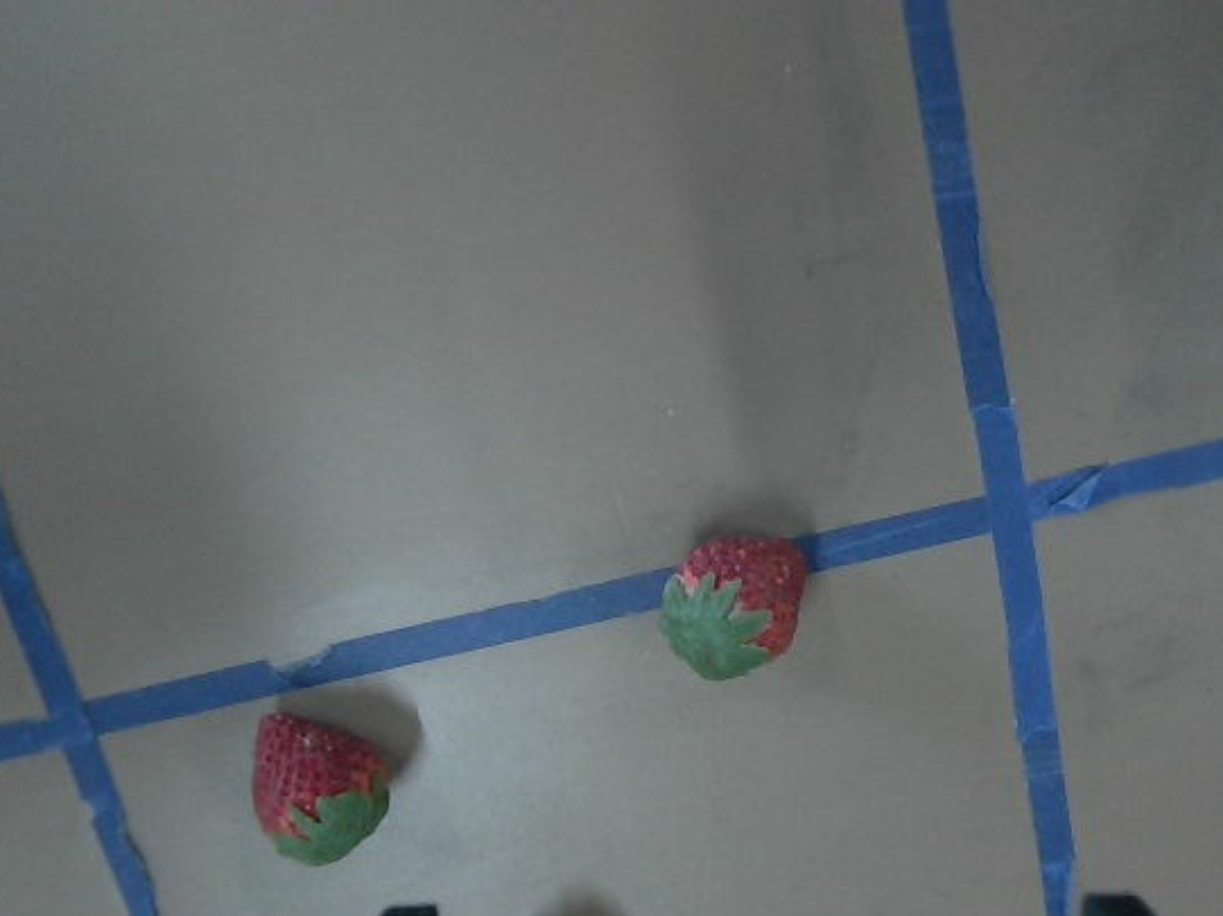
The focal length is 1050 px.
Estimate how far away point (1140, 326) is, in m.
0.248
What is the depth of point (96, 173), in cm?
23.4
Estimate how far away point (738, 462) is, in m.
0.254
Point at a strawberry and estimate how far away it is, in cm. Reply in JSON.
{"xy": [322, 797], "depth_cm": 24.3}
